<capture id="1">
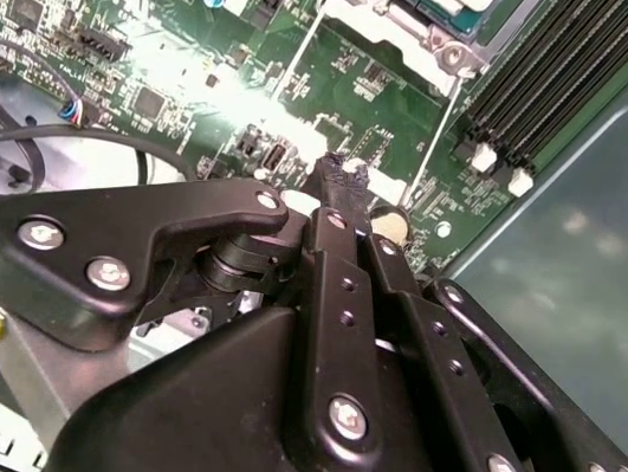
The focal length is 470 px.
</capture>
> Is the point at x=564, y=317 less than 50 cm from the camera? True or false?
true
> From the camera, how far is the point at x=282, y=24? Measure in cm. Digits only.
18.3
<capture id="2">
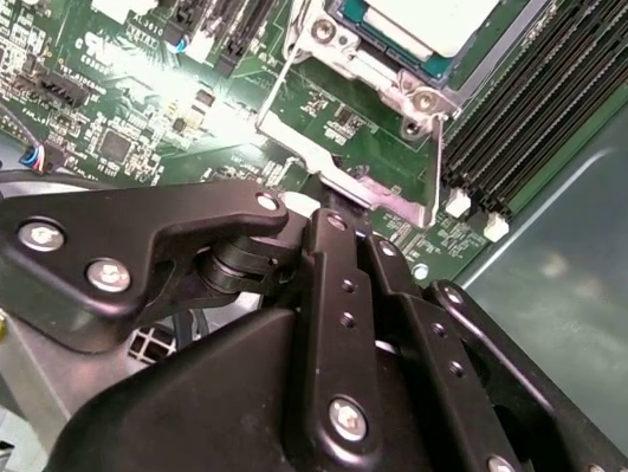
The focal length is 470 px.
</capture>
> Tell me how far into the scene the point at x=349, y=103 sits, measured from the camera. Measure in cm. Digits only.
18.6
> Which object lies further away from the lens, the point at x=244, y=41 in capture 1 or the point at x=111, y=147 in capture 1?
point at x=111, y=147 in capture 1
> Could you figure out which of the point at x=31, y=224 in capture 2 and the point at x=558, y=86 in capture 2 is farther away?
point at x=558, y=86 in capture 2
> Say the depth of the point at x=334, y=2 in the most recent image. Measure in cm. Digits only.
16.3
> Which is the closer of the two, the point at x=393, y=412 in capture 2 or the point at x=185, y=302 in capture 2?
point at x=393, y=412 in capture 2
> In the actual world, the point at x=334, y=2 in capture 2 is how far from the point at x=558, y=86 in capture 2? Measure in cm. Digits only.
9.2
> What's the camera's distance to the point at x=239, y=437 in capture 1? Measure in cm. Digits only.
6.1
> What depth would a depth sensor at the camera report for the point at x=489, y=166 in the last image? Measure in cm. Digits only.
19.5
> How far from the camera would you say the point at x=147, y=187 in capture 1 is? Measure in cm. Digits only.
9.3
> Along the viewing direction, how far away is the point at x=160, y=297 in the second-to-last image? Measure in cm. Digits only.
9.5
